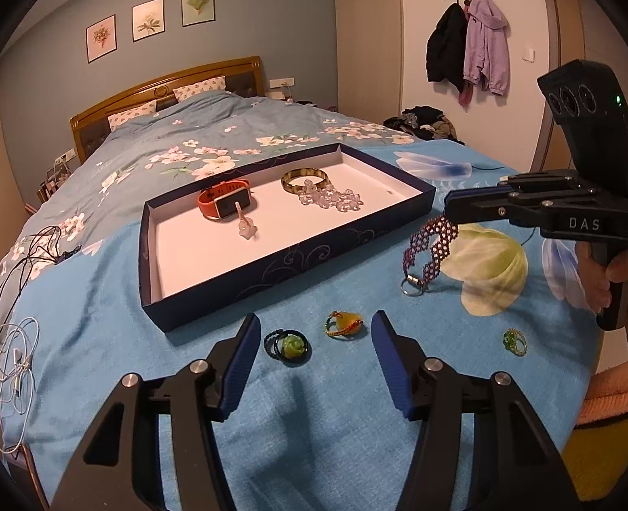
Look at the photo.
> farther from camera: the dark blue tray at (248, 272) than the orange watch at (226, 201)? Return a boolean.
False
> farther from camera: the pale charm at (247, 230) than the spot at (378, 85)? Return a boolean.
False
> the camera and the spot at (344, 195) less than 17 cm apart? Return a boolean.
False
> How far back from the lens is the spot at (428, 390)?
Somewhere near 66 mm.
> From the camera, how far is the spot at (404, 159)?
Roughly 386 mm.
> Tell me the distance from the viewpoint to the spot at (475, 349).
Somewhere near 139 mm.
